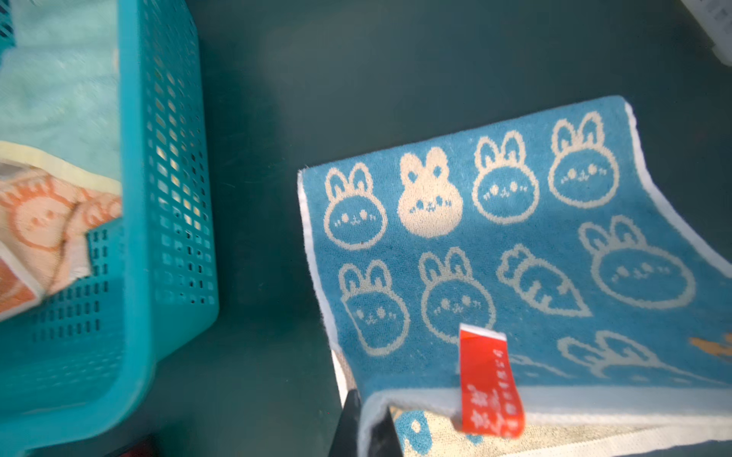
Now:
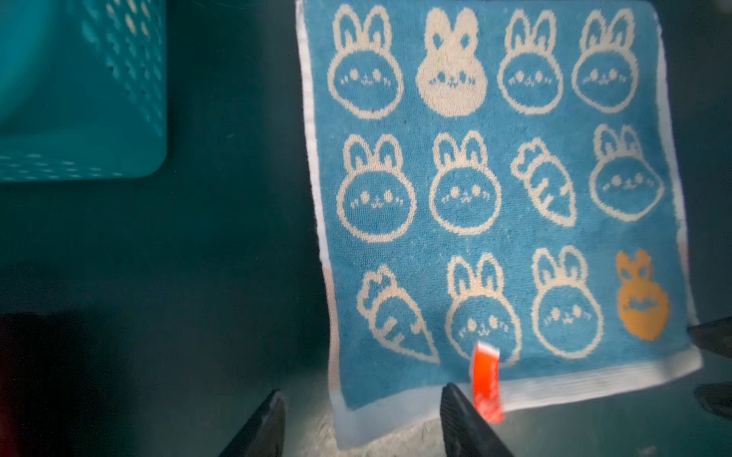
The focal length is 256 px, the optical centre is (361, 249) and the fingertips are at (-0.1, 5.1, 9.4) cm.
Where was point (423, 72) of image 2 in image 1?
[403, 204]
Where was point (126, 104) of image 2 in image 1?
[190, 307]
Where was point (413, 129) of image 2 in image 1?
[398, 252]
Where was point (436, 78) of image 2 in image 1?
[415, 206]
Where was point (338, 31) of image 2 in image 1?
[329, 187]
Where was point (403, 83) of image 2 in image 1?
[386, 216]
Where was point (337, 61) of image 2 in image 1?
[331, 209]
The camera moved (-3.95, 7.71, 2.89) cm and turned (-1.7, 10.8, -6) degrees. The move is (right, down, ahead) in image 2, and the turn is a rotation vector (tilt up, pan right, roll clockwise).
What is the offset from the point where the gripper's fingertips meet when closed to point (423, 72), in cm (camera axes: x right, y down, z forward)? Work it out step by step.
In image 1: (403, 204)
Lens distortion: small
With the camera's turn undone = (403, 204) rotated by (1.7, -10.8, 6) degrees = (359, 199)
Shift in y = 199 − 72 = 127 px
Pixels from centre = 199 − 249 = -50 px
Depth = (focal length × move down − pixels from centre × move ahead) ÷ shift = (256 × 7.71 − (-50) × 2.89) ÷ 127 = (1973.76 − (-144.5)) ÷ 127 = 2118.26 ÷ 127 = 16.7 cm
Right of the camera ≈ 4.1 cm
Down from the camera ≈ -10.8 cm
Offset = (right, down, depth) − fingertips = (4.1, -10.8, 16.7) − (-0.1, 5.1, 9.4) = (4.2, -15.9, 7.3) cm
Between the fingers? no
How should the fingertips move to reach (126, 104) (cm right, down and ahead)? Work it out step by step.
In image 1: (190, 307)
Lens distortion: small, but non-square pixels can throw off triangulation
Estimated depth ≈ 11.1 cm
Right of the camera ≈ -10.2 cm
Down from the camera ≈ -5.9 cm
Offset = (right, down, depth) − fingertips = (-10.2, -5.9, 11.1) − (-0.1, 5.1, 9.4) = (-10.1, -11.0, 1.7) cm
Between the fingers? no
